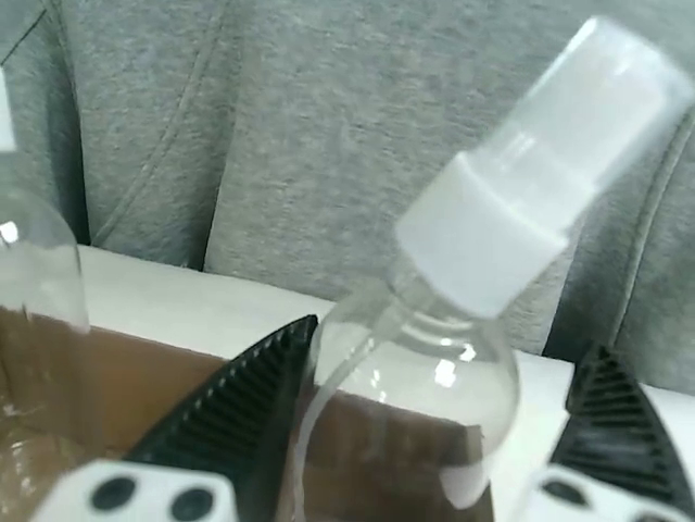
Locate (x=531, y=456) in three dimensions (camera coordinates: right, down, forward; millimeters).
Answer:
(64, 72, 181)

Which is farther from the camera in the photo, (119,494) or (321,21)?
(321,21)

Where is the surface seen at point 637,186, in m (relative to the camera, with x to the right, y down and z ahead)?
(0.124, -0.033, 0.218)

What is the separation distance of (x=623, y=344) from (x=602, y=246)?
0.052m

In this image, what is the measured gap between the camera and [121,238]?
0.302m

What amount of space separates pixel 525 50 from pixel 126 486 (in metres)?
0.189

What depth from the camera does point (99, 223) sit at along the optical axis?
306mm

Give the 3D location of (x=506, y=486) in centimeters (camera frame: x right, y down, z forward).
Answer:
(5.1, 7.7, 16.9)

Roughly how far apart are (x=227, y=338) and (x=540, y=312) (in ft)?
0.489

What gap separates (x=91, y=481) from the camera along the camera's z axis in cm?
7.2

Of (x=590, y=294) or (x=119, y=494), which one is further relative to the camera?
(x=590, y=294)

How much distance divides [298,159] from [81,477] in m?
0.180

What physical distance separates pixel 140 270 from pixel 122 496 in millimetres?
204

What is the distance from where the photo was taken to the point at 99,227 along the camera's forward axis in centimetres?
30.7

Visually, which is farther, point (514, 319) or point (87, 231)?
point (87, 231)

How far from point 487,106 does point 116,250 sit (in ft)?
0.770

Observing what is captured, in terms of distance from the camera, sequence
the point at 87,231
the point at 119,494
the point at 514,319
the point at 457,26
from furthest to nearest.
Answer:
the point at 87,231 → the point at 514,319 → the point at 457,26 → the point at 119,494

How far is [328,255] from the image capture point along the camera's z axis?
252 mm

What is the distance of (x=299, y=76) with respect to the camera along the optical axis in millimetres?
217

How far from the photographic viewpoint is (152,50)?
0.800 feet

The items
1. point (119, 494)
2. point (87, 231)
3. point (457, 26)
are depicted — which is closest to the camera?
point (119, 494)

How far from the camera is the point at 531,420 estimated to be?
7.75 inches

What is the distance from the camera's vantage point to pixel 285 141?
0.760ft
